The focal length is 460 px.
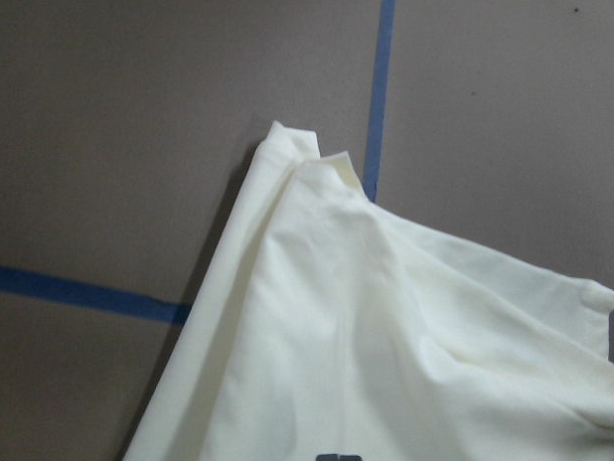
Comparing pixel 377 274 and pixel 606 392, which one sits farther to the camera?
pixel 606 392

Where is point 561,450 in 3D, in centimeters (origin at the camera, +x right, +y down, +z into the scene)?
(14.5, 12.5, 26.0)

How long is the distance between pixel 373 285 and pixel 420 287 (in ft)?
0.11

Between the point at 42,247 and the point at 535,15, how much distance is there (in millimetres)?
406

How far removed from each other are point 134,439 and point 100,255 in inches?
3.00

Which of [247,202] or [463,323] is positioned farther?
[463,323]

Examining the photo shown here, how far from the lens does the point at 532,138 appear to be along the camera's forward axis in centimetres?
34.2

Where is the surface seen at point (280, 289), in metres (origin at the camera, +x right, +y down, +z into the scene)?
(-0.012, 0.028, 0.219)

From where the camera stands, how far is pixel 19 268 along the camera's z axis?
0.18 m

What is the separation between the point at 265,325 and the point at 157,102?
120 millimetres

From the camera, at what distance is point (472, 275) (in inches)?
10.91

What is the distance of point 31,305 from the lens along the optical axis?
7.16 inches

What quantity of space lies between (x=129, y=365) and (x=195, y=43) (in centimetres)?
16.4

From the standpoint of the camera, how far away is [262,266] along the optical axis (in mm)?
219

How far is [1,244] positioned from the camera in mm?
183

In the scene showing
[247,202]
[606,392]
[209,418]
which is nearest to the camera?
[209,418]

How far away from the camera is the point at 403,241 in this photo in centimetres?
26.1

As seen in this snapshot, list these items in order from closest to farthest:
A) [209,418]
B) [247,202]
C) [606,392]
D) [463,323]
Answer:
[209,418], [247,202], [463,323], [606,392]

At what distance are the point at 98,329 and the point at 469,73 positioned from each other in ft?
0.95

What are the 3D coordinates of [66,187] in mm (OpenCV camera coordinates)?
(-104, -19, 199)

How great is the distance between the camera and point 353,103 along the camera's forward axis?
0.913 feet

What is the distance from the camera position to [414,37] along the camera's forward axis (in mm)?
317

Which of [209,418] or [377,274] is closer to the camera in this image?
[209,418]
